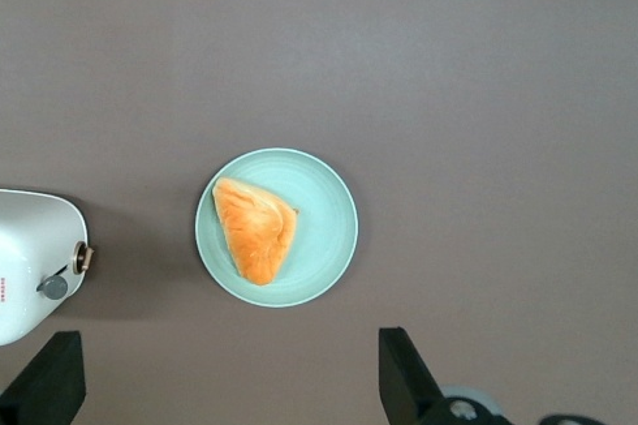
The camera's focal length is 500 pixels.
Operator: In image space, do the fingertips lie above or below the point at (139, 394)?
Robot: above
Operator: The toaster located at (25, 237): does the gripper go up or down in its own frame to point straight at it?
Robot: down
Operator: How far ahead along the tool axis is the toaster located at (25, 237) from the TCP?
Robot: 33.6 centimeters
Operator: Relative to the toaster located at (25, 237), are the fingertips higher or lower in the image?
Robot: lower
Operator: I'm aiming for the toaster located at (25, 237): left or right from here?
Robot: left
